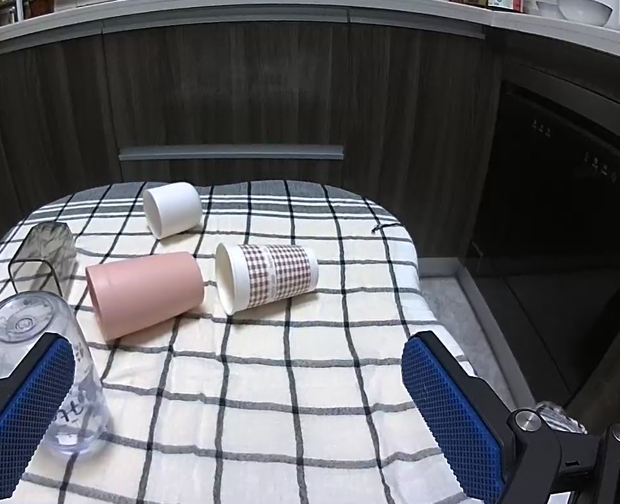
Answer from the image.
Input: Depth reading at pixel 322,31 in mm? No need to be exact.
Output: 797 mm
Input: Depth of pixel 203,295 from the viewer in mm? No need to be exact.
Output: 373 mm
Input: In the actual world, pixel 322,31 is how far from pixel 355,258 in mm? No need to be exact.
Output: 590 mm
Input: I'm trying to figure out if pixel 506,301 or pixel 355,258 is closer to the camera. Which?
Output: pixel 355,258
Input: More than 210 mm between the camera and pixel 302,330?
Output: yes
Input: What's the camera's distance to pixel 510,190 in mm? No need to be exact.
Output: 871 mm
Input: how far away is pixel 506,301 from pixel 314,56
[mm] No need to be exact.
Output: 742 mm
